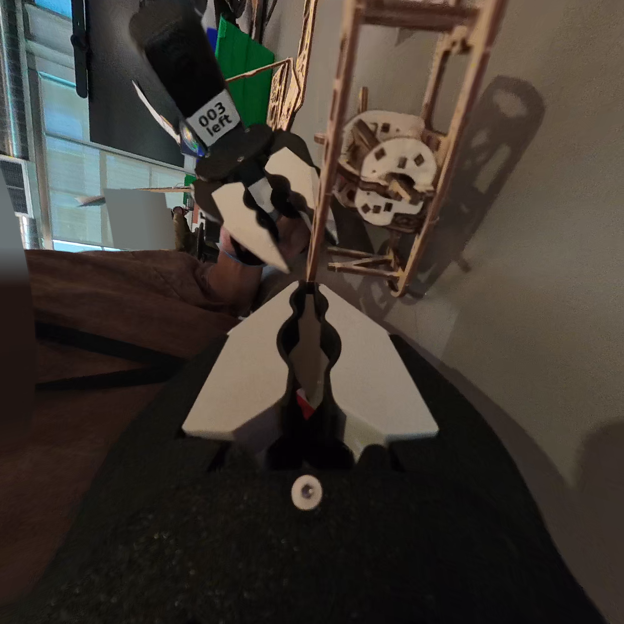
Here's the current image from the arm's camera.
<question>At what distance from the camera does the green sheet at (250,98) appear? Round it.</question>
<answer>52 centimeters</answer>
<question>What is the distance between the camera and the wing at (322,189)? Round it.</question>
<answer>11 centimeters</answer>
<question>Please report the distance between the lens and the spot at pixel (363,5). Round it.</question>
<answer>8 centimeters</answer>
<question>I want to know how far the spot at pixel (585,472) is from the camera. Round it.</question>
<answer>9 centimeters</answer>
<question>depth from camera for the spot at pixel (412,106)
Round it.</question>
<answer>17 centimeters</answer>
<question>Please estimate how far the spot at pixel (350,52) lies from the green sheet at (250,98). Round it.</question>
<answer>57 centimeters</answer>
<question>Compute the depth of the spot at pixel (266,389) in camera coordinates. Round it.</question>
<answer>7 centimeters</answer>
